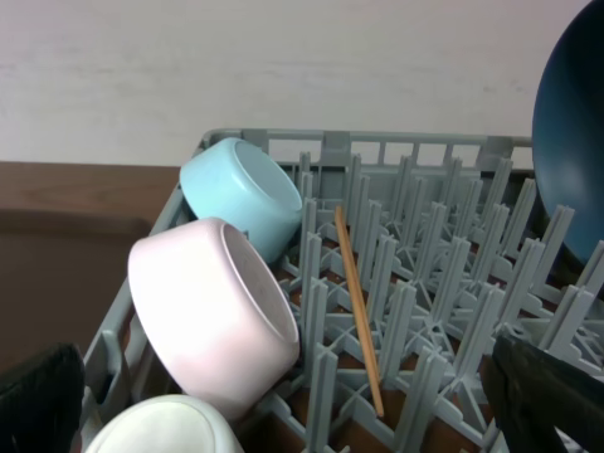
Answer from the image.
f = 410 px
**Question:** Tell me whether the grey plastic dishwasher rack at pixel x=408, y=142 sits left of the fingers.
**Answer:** no

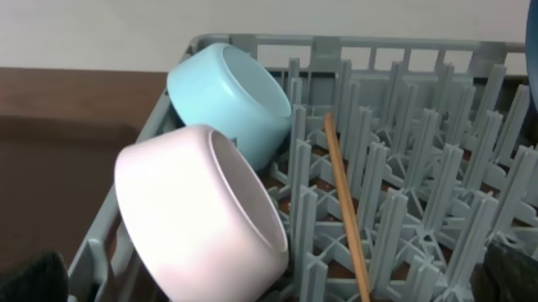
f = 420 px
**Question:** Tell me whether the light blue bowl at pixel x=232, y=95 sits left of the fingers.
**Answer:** yes

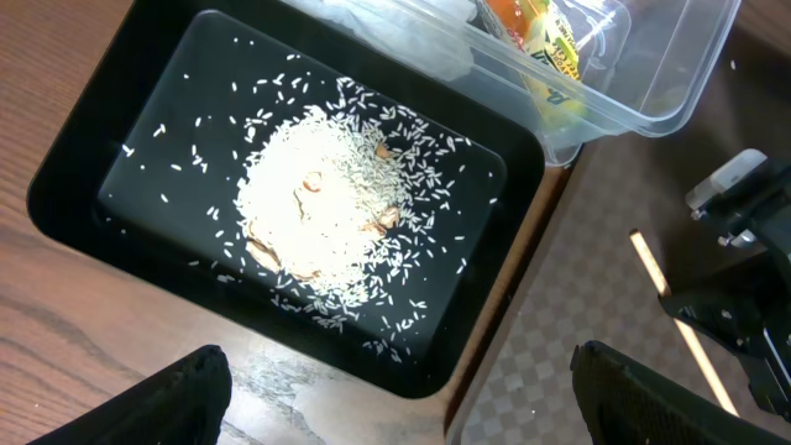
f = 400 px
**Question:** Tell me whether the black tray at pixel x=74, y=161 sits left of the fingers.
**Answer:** yes

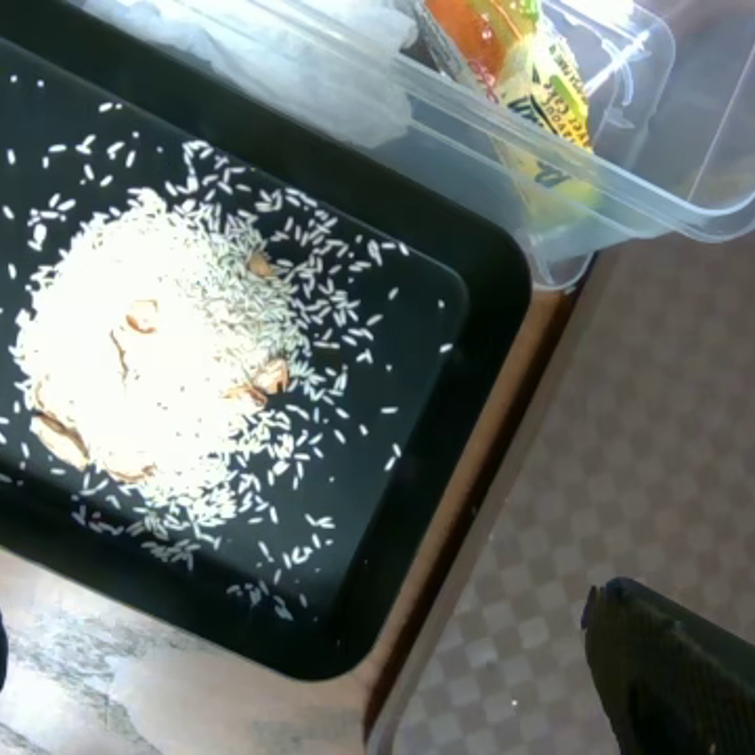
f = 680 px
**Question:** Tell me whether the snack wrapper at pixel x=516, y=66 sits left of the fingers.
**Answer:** no

